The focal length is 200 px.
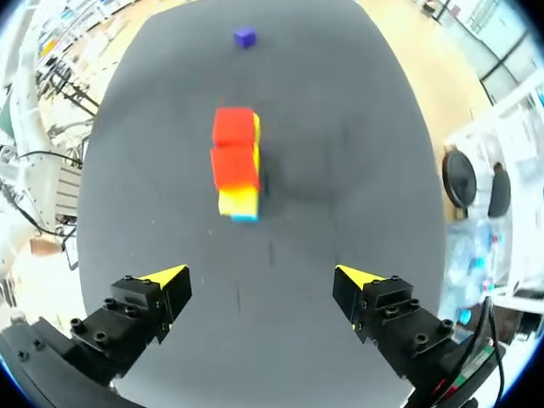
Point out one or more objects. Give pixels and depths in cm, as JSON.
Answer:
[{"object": "red cubes", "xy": [236, 149], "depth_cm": 14.0}, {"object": "purple cube", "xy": [245, 38], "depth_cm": 26.6}]

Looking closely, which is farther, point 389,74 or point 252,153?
point 389,74

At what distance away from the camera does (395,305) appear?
6.1 centimetres

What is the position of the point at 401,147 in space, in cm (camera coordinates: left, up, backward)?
(-20.5, 8.8, -25.8)

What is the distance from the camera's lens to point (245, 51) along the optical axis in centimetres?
28.7

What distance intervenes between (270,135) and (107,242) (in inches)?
12.68

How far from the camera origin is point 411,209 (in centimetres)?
24.7

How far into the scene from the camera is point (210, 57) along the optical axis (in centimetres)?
28.8

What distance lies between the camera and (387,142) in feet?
0.851

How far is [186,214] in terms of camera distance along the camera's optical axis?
0.828ft

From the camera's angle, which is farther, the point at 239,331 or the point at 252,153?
the point at 239,331

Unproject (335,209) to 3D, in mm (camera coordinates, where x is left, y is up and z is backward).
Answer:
(-82, -8, -250)

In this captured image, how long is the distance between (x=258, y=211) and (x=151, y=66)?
1.285 ft

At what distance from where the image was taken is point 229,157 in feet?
0.459

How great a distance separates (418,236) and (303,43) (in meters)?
0.395

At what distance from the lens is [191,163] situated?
26.1 cm

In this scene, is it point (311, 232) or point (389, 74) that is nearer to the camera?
point (311, 232)
